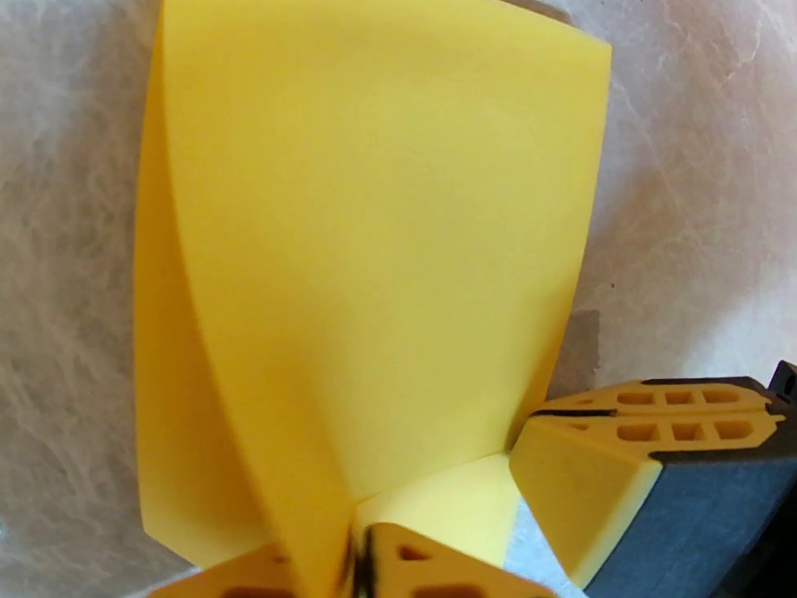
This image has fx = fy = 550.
**Question:** Could you tell me the side and height adjustment to line the gripper up with the paper at [348, 196]?
(A) right: 0.008 metres and up: 0.051 metres (B) right: 0.008 metres and down: 0.051 metres
**Answer:** A

**Question:** Where along the depth axis is the paper at [348, 196], counting from the camera?
(A) 0.169 metres (B) 0.567 metres (C) 0.092 metres (D) 0.310 metres
**Answer:** C

